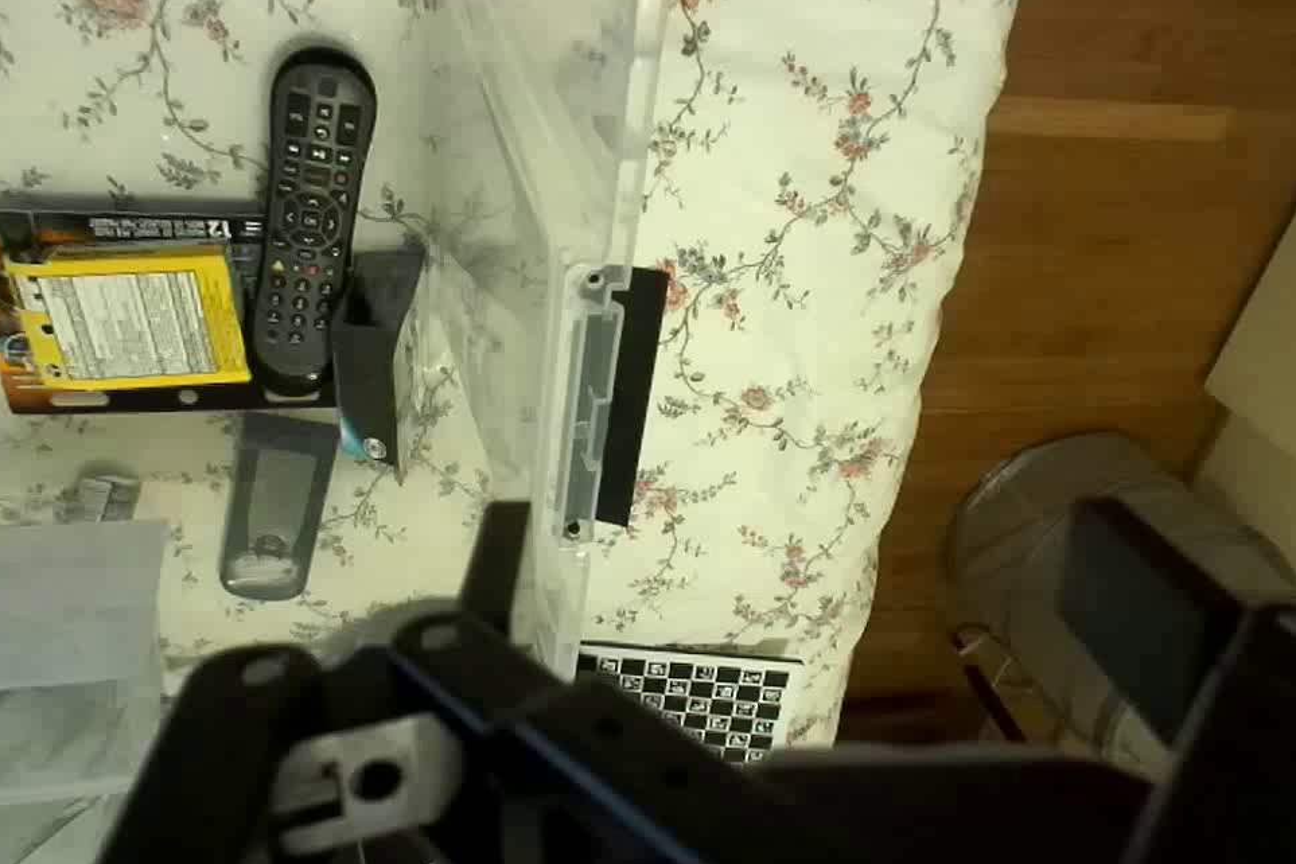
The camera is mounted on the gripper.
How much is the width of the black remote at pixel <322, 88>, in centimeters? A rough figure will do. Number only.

4

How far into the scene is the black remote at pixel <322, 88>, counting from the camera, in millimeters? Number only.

504

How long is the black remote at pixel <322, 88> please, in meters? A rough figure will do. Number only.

0.20

